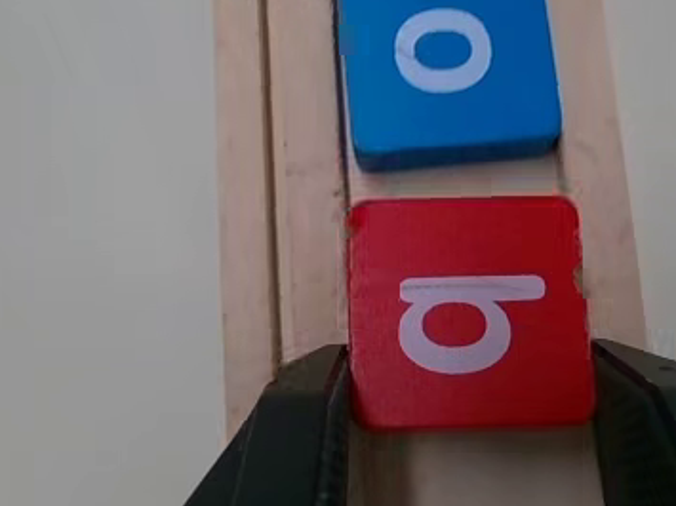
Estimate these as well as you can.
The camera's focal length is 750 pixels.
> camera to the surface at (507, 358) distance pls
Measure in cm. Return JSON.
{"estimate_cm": 9.1}
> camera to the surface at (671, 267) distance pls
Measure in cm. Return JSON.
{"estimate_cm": 11.1}
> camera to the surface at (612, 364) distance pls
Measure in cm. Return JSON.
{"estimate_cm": 8.8}
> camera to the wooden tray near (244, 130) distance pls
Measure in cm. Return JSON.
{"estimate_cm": 11.9}
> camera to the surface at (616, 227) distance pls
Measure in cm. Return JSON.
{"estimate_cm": 11.2}
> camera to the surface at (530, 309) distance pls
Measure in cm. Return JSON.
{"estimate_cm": 9.2}
